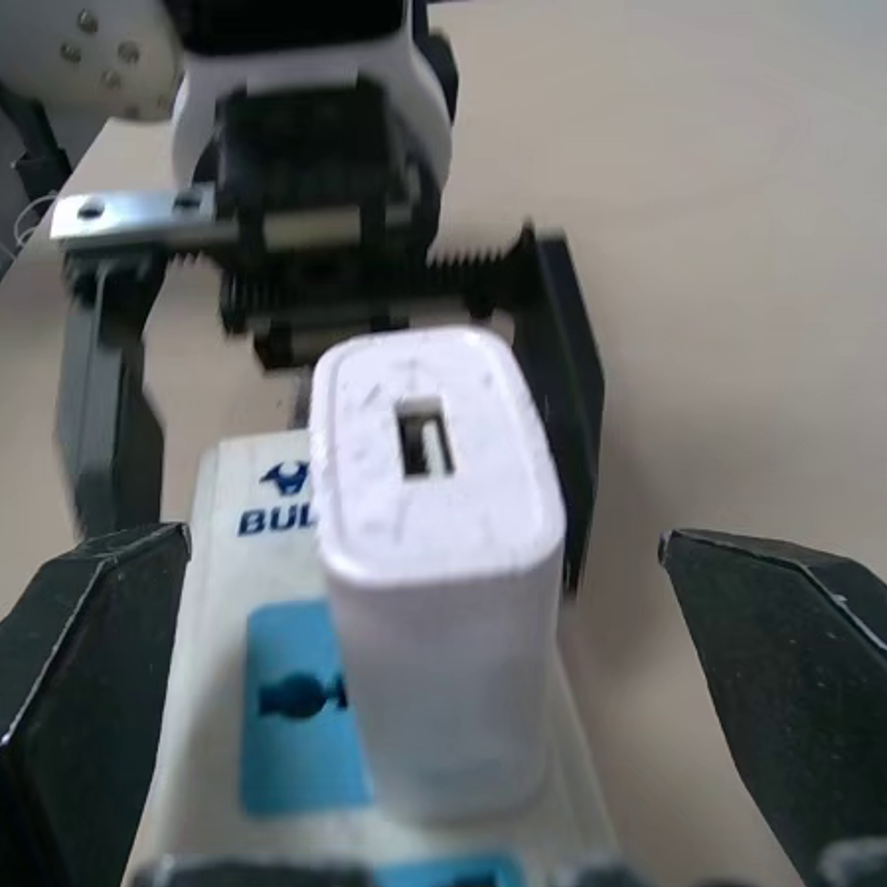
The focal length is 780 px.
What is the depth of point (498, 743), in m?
0.084
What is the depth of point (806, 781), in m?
0.074
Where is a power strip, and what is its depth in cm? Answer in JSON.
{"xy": [261, 769], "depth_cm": 9.9}
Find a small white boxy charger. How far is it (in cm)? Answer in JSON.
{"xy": [437, 494], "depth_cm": 7.8}
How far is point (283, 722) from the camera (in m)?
0.103
